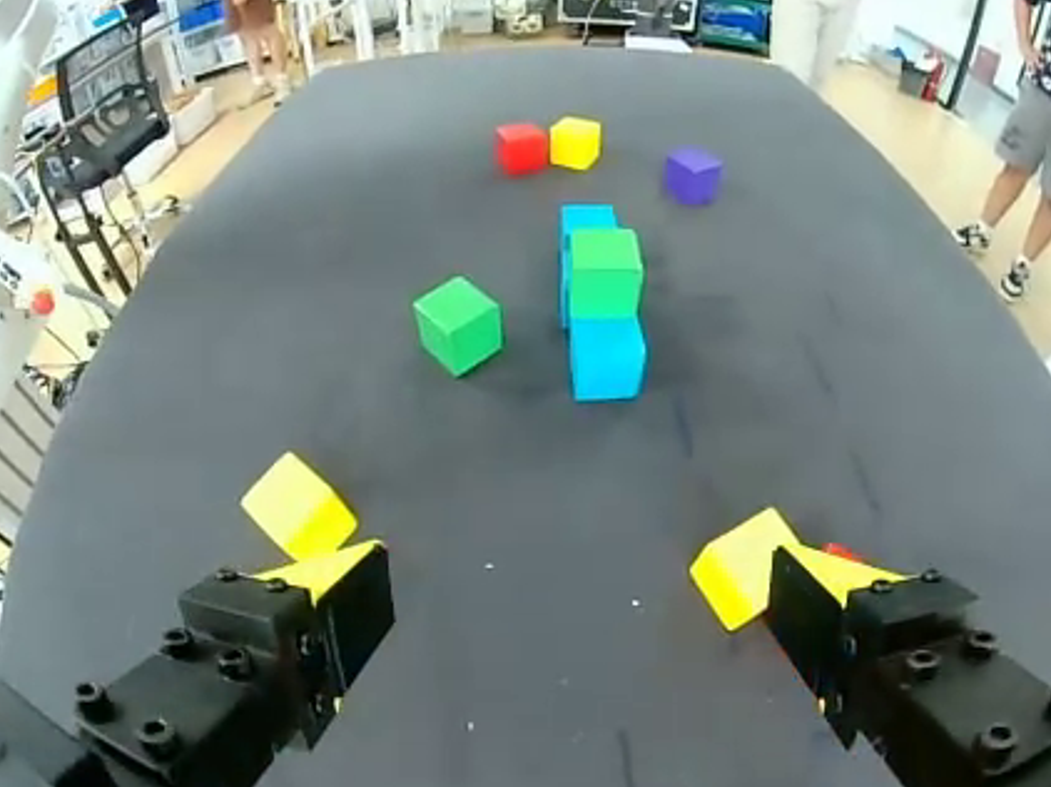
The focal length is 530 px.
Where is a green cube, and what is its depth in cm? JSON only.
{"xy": [459, 320], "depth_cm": 23.2}
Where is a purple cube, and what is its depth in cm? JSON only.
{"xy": [691, 170], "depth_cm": 34.3}
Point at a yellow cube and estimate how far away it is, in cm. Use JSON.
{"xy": [292, 506], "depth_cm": 16.5}
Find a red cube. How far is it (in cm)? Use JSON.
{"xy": [519, 145], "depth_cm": 36.2}
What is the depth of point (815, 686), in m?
0.07
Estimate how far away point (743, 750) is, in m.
0.14
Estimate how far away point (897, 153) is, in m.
2.25
